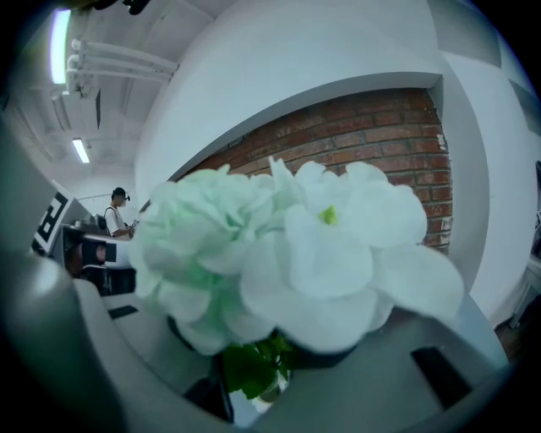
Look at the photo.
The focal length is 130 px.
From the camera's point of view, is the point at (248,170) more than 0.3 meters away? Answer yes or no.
yes
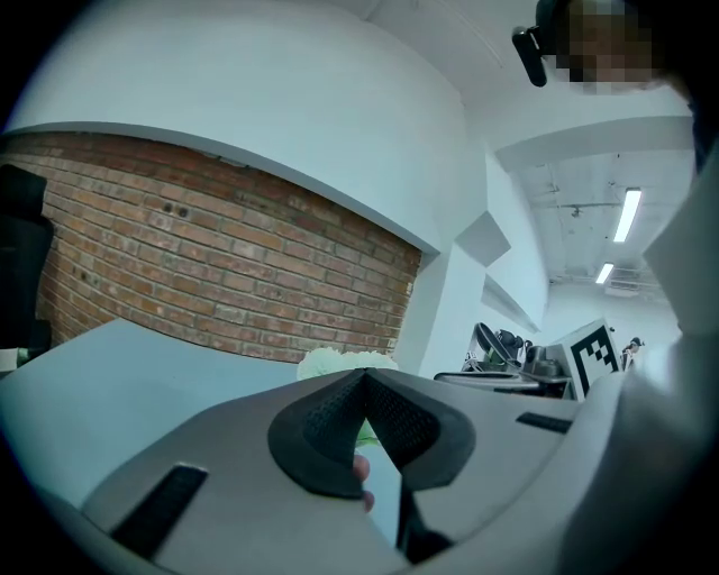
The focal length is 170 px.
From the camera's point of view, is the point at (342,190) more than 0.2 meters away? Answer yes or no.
yes
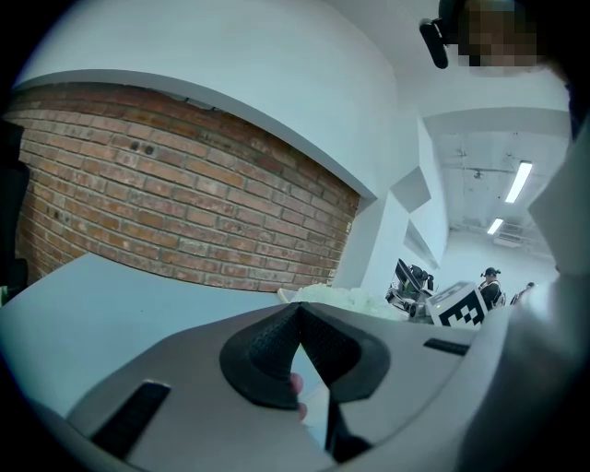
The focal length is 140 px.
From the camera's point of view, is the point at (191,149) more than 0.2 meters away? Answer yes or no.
yes
